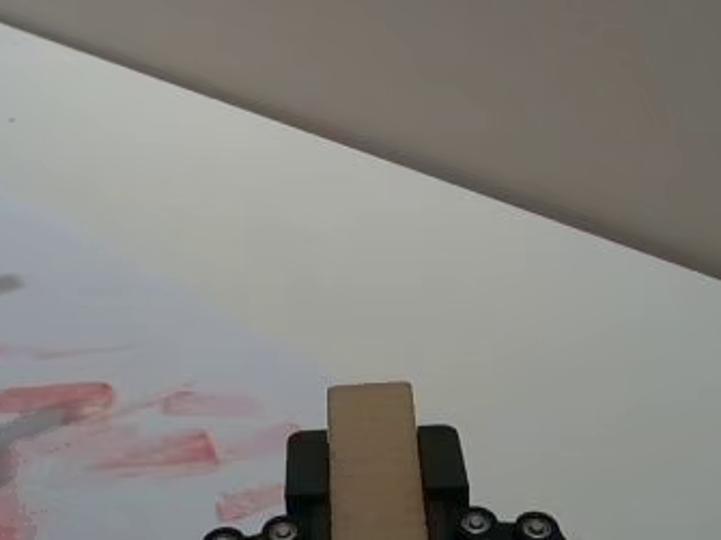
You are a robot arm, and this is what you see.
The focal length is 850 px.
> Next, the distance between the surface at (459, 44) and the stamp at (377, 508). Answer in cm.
Approximately 31.6 cm.
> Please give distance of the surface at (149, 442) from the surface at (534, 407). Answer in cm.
Around 14.1 cm.
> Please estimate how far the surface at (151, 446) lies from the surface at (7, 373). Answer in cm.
6.9 cm or so.
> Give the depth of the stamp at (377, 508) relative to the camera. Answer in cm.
15.1 cm or so.
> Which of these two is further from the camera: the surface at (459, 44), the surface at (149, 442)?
The surface at (459, 44) sits farther back.
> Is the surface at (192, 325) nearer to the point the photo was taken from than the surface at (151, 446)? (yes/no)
No
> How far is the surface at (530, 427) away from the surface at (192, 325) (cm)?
About 13.9 cm.
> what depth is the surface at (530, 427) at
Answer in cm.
Roughly 31.3 cm from the viewpoint.
